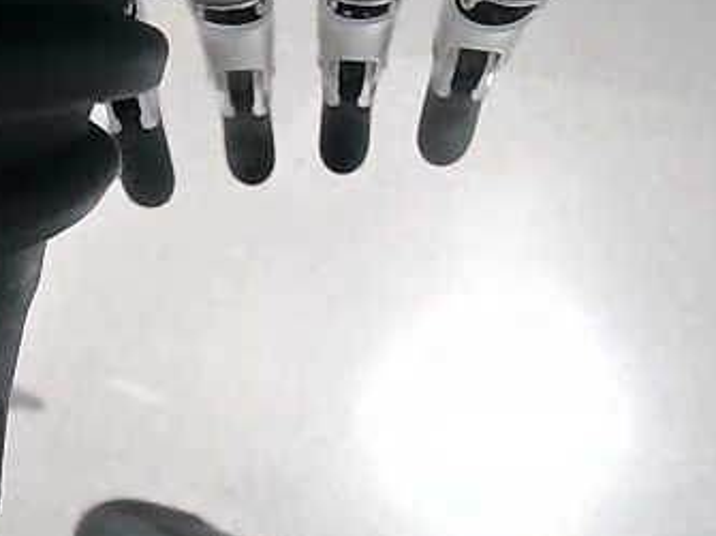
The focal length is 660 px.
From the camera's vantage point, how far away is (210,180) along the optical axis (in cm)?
59.5

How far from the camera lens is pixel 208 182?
23.41 inches

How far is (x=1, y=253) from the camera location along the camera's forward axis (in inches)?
2.09

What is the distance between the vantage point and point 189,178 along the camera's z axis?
594 millimetres

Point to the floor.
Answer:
(481, 411)
